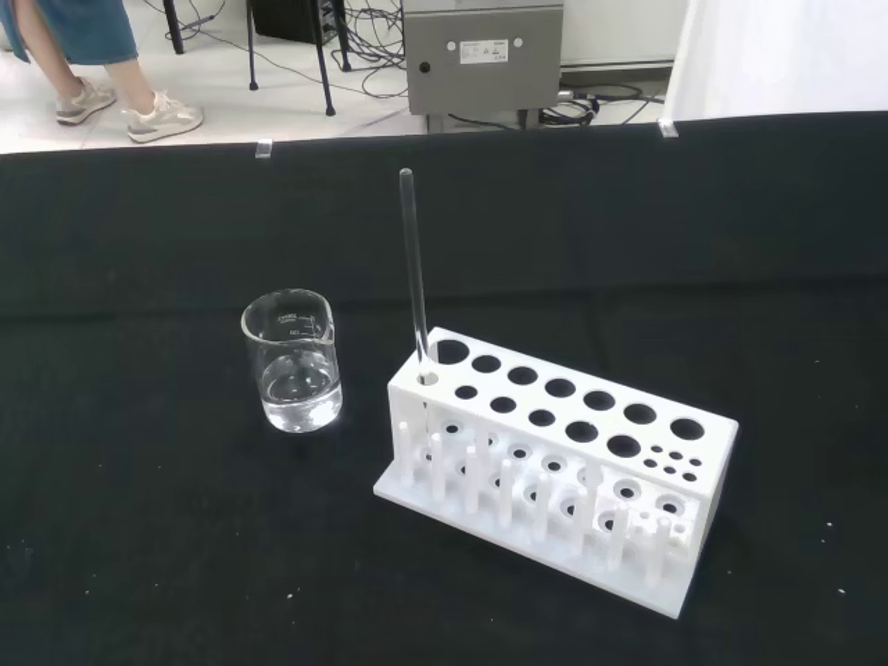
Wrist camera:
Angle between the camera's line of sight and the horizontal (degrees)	40
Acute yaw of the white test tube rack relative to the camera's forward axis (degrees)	61
